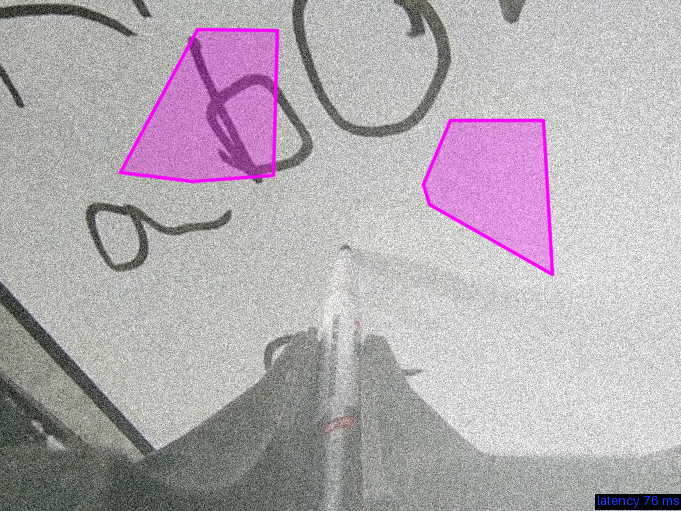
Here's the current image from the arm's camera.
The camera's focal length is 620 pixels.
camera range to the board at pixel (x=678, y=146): 16.3 centimeters
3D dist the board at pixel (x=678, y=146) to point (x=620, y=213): 2.4 centimeters
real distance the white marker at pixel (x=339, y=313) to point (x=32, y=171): 11.2 centimeters
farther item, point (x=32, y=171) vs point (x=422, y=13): point (x=32, y=171)
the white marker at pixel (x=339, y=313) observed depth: 15.1 centimeters
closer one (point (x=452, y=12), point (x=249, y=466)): point (x=249, y=466)
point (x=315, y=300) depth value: 20.1 centimeters
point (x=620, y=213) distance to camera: 17.4 centimeters
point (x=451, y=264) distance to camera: 18.8 centimeters
